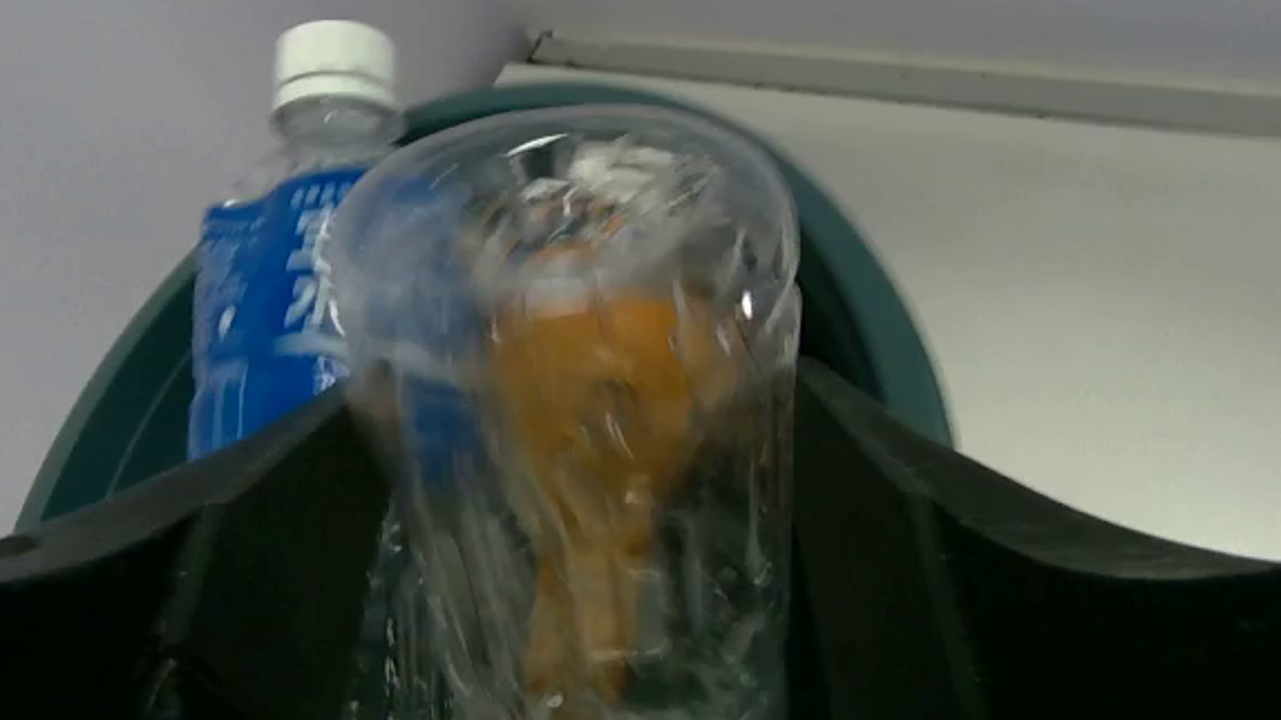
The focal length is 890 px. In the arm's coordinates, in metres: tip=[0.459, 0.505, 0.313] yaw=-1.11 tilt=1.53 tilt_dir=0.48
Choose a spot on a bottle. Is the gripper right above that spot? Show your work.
Bottle: pixel (269, 352)
Where the gripper would land: (588, 382)
Error right in the picture ~ -0.068 m
Error up in the picture ~ 0.019 m
Picture right, in the arm's axes = (cos(yaw), sin(yaw)) = (cos(-1.11), sin(-1.11)) = (0.445, -0.896)
Picture up, in the arm's axes = (-sin(yaw), cos(yaw)) = (0.896, 0.445)
Move = error right * picture right + error up * picture up = -0.068 * (0.445, -0.896) + 0.019 * (0.896, 0.445) = (-0.013, 0.069) m
Goal = tip + move = (0.459, 0.505) + (-0.013, 0.069) = (0.446, 0.574) m
Distance to move = sqrt((-0.013)**2 + 0.069**2) = 0.070 m
Lined up (within 0.02 m)? 0.070 >= 0.02, so no
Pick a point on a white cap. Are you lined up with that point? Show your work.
White cap: pixel (329, 59)
Where the gripper would land: (588, 382)
Error right in the picture ~ -0.062 m
Error up in the picture ~ 0.093 m
Picture right, in the arm's axes = (cos(yaw), sin(yaw)) = (cos(-1.11), sin(-1.11)) = (0.445, -0.896)
Picture up, in the arm's axes = (-sin(yaw), cos(yaw)) = (0.896, 0.445)
Move = error right * picture right + error up * picture up = -0.062 * (0.445, -0.896) + 0.093 * (0.896, 0.445) = (0.056, 0.097) m
Goal = tip + move = (0.459, 0.505) + (0.056, 0.097) = (0.515, 0.602) m
Distance to move = sqrt(0.056**2 + 0.097**2) = 0.112 m
Lined up (within 0.02 m)? 0.112 >= 0.02, so no
